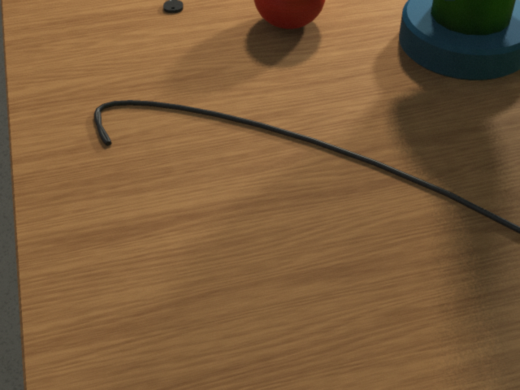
**What's the spatial distance between point (123,371) and point (437,190), in centimeters?**
28.4

**Which is closer to the camera if you compare the key located at (173,6) and point (123,371)?**
point (123,371)

**Looking at this photo, what's the depth of point (179,379), in centimeters?**
48.0

**Check whether point (220,289) lies at a greater depth than point (439,45).**
no

